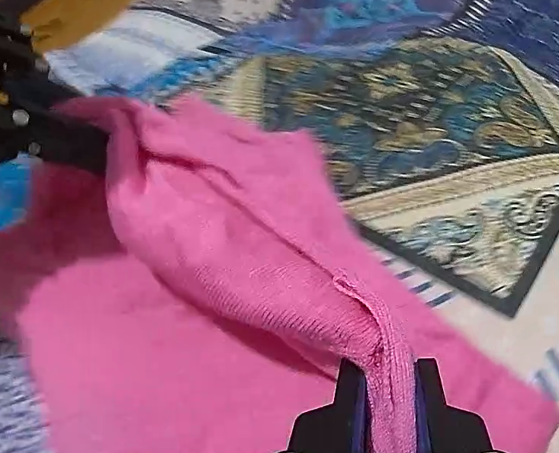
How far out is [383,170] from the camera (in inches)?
8.66

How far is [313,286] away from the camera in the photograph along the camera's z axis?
0.125 m

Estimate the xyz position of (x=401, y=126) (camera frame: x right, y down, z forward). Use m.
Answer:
(0.060, -0.052, 0.230)

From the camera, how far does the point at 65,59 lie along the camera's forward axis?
47.5cm

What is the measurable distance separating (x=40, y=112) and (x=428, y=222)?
6.58 inches

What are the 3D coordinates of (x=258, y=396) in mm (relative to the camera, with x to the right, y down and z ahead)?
(-8, 53, 142)

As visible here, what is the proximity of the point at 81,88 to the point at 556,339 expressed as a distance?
19.37 inches

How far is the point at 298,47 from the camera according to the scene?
387 mm

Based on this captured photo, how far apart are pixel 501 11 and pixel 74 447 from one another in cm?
43.4

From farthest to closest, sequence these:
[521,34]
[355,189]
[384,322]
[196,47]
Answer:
1. [196,47]
2. [521,34]
3. [355,189]
4. [384,322]

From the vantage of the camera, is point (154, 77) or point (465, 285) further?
point (154, 77)

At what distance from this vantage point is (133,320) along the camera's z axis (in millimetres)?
173

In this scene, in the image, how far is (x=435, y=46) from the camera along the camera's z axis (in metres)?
0.289

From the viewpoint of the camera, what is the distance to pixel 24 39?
18.3 centimetres

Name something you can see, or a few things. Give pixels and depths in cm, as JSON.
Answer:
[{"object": "bedspread", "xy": [473, 114], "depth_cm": 22.0}, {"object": "garment", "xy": [183, 335], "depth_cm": 16.3}]

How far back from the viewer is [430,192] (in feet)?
0.679

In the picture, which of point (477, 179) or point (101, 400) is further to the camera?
point (477, 179)

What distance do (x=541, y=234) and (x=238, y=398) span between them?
0.140 m
